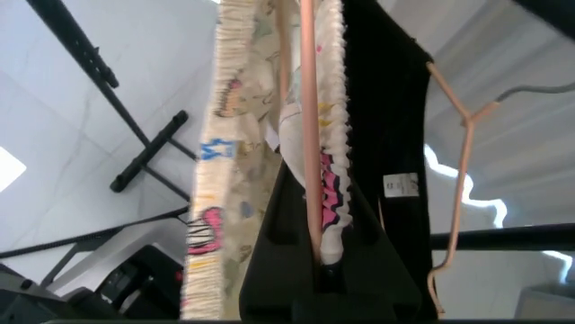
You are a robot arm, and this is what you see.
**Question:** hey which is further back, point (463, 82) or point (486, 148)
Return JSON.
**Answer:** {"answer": "point (486, 148)"}

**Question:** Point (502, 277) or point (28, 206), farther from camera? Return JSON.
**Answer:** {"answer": "point (502, 277)"}

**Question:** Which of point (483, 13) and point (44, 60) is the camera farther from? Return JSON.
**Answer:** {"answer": "point (44, 60)"}

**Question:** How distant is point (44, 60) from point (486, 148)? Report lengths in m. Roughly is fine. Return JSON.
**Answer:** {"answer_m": 1.83}

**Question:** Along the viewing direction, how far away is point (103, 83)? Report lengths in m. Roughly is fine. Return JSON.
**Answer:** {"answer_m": 0.71}

